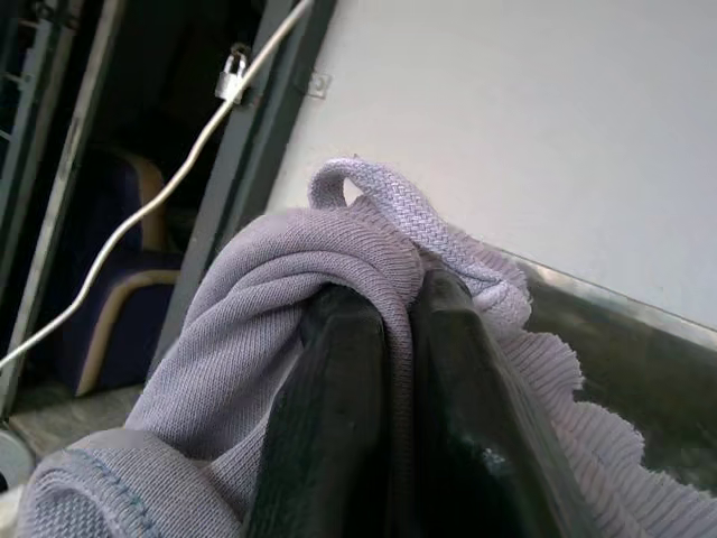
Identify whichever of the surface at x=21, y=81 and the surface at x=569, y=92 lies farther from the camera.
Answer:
surface at x=21, y=81
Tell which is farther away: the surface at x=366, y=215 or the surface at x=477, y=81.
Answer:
surface at x=477, y=81
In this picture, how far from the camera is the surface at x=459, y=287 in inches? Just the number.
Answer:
3.4
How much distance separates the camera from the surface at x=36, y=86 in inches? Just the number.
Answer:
40.1
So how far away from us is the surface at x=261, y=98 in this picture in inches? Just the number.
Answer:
26.8
